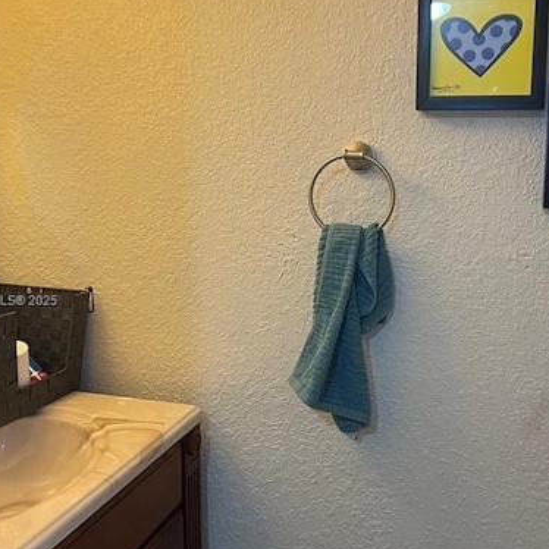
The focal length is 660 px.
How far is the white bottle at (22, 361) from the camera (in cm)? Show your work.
Opposite edges: (21, 341), (24, 387)
Actual span ≈ 8.9 cm
Span in the image = √((24 − 21)² + (387 − 341)²) = 46 px
Distance = focal length × actual span / span in the image = 660 × 8.9 / 46 = 127.7 cm
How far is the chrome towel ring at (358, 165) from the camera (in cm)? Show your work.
Opposite edges: (307, 190), (396, 190)
Actual span ≈ 17.0 cm
Span in the image = 396 − 307 = 89 px
Distance = focal length × actual span / span in the image = 660 × 17.0 / 89 = 126.1 cm
